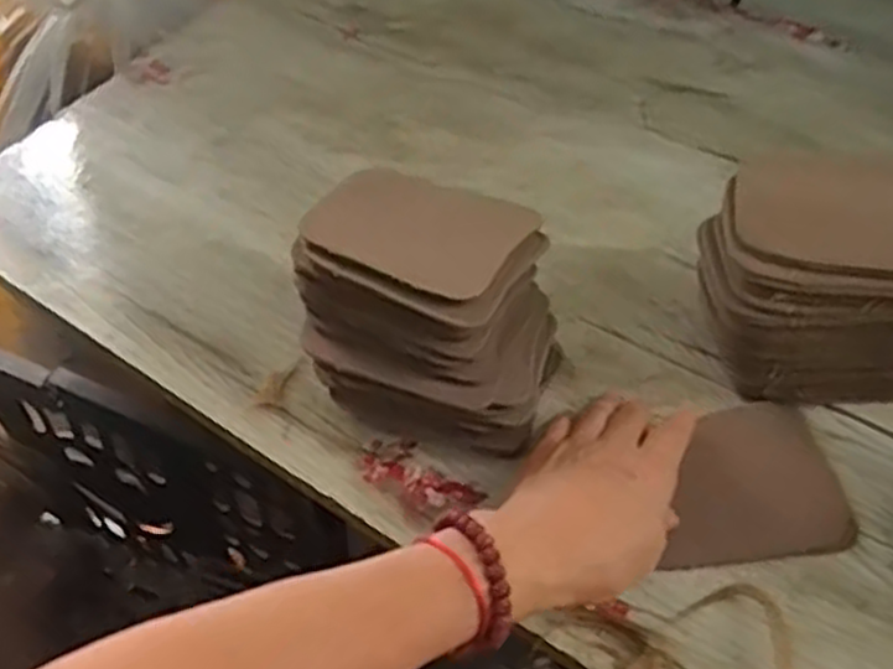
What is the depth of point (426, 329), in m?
0.463
